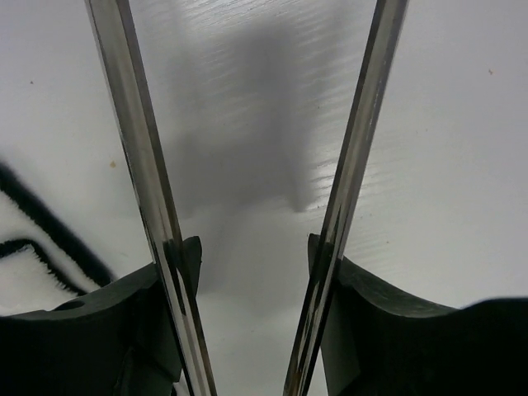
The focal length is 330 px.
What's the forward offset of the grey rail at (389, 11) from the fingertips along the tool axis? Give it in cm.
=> The grey rail at (389, 11) lies ahead of the gripper tips, along the gripper axis, by 5.6 centimeters.
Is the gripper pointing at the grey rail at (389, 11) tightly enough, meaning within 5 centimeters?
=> No
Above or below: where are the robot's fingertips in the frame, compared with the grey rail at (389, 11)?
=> In the frame, the robot's fingertips are below the grey rail at (389, 11).
